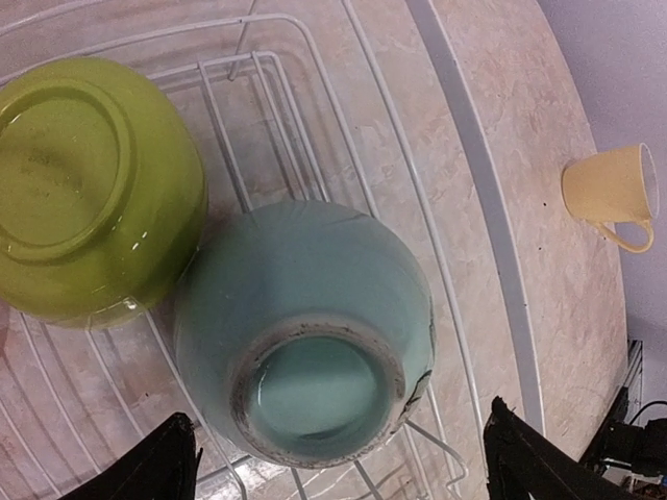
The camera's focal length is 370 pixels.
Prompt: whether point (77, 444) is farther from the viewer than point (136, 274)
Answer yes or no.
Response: Yes

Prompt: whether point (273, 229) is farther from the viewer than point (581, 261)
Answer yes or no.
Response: No

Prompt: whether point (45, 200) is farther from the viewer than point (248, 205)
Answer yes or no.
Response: No

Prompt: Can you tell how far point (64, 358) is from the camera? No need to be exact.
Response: 14 centimetres

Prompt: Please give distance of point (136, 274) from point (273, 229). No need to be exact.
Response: 5 centimetres

